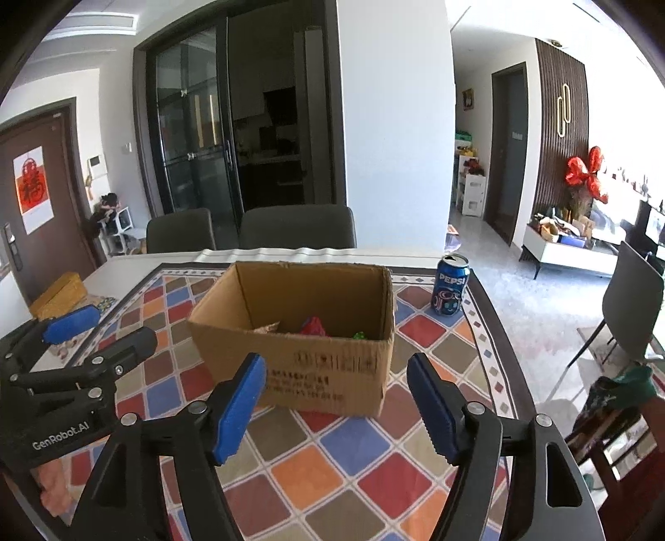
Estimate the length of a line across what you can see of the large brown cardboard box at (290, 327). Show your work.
Physical size ≈ 19.4 cm
Opposite edges: (288, 407), (293, 263)
Apparent size = sqrt((293 - 288)^2 + (407 - 263)^2) = 144 px
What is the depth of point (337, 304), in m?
0.375
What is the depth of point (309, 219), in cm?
73.8
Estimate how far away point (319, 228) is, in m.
0.737
